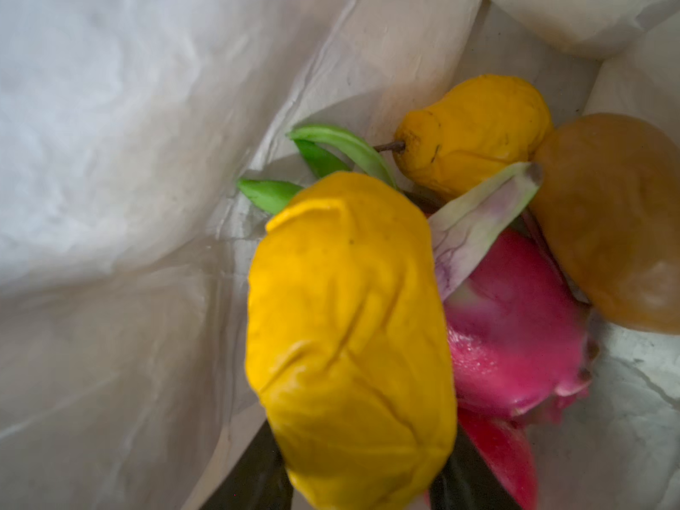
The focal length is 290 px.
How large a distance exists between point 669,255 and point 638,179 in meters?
0.03

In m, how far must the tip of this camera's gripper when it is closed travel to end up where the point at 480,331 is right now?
0.06

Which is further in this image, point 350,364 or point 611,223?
point 611,223

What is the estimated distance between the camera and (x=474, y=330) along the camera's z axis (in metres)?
0.11

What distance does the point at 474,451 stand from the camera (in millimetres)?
68

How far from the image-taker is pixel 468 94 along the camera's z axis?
12.3 cm

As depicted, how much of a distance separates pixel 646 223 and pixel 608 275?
0.065 ft

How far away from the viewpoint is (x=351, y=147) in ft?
0.35

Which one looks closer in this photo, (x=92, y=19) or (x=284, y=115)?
(x=92, y=19)

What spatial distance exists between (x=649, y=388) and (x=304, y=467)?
16.3cm

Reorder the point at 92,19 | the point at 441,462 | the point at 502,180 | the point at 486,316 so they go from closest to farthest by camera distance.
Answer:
the point at 92,19 < the point at 441,462 < the point at 502,180 < the point at 486,316

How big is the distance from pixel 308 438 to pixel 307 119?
0.09 metres

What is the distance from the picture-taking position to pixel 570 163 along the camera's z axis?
0.352 ft

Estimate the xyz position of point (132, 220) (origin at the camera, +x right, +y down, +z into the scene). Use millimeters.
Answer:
(-48, -8, 70)

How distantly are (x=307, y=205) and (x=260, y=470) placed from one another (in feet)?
0.18

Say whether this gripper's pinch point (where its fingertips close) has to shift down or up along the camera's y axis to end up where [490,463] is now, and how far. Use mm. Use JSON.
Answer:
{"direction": "down", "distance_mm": 44}

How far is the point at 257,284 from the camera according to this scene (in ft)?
0.24

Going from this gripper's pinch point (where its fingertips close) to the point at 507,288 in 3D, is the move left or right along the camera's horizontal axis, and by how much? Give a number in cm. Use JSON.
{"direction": "right", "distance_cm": 6.2}

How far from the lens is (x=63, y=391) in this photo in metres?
0.07

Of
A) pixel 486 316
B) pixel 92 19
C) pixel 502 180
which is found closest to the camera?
pixel 92 19

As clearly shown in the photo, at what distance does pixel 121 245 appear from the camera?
2.84 inches

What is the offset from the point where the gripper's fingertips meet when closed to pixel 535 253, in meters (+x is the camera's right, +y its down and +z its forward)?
(0.080, -0.048, 0.023)

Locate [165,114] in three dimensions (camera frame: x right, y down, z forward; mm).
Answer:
(-35, -27, 60)

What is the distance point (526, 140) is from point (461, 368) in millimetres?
97

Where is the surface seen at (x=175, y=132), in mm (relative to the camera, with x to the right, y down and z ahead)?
(-35, -25, 63)

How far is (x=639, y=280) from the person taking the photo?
0.09 meters

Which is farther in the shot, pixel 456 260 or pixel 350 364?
pixel 456 260
